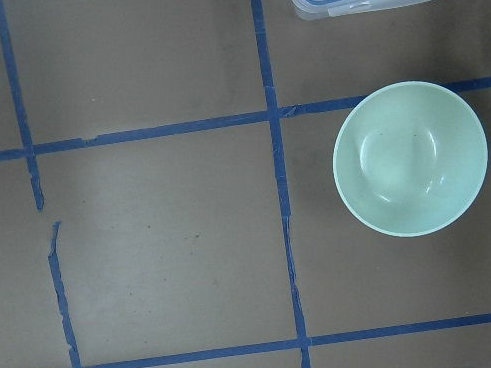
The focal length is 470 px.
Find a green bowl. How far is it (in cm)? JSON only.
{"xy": [411, 147], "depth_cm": 45.6}
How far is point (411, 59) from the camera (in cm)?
44.7
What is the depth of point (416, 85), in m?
0.396
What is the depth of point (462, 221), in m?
0.473
